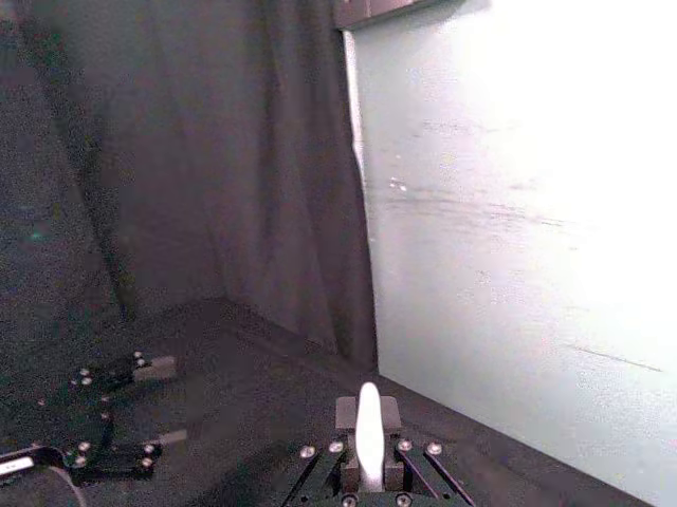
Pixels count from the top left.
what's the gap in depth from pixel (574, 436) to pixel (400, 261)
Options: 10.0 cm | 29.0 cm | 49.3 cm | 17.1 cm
17.1 cm
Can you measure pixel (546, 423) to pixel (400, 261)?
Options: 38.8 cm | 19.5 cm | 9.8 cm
38.8 cm
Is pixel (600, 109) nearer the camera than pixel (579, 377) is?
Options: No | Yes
Yes
